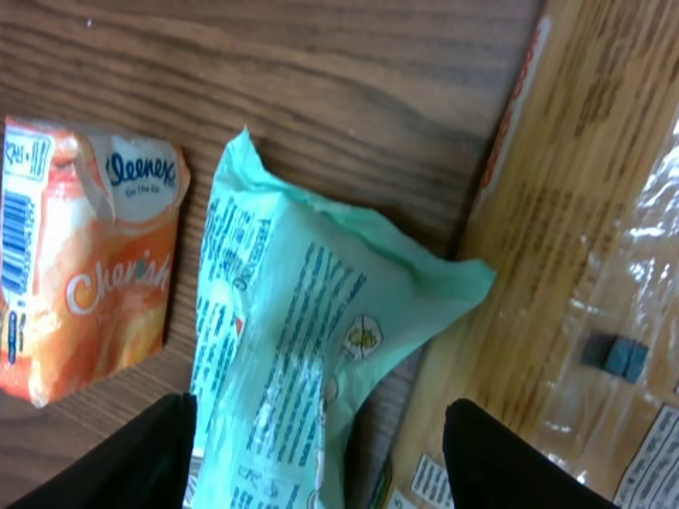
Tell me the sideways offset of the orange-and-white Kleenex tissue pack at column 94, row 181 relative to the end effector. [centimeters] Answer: Roughly 5.8 centimeters left.
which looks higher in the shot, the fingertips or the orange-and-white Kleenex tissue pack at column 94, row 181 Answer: The orange-and-white Kleenex tissue pack at column 94, row 181 is higher in the shot.
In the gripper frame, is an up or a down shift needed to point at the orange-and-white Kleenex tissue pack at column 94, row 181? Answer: You'd move up.
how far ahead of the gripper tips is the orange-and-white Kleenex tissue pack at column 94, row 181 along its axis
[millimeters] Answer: That'd be 42 millimeters.
